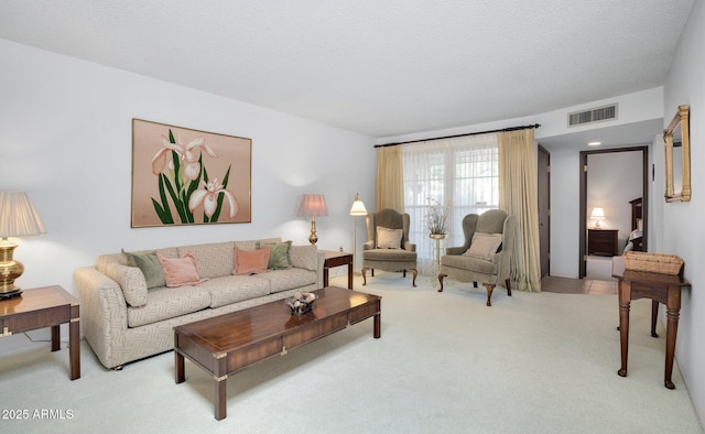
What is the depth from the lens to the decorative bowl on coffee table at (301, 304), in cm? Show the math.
Edges: (285, 300), (316, 300)
Actual span across the line of sight ≈ 23.6 cm
Apparent span = 316 − 285 = 31 px
Focal length ≈ 350 px
Distance from the camera = focal length × actual span ÷ apparent span = 350 × 23.6 ÷ 31 = 266.5 cm
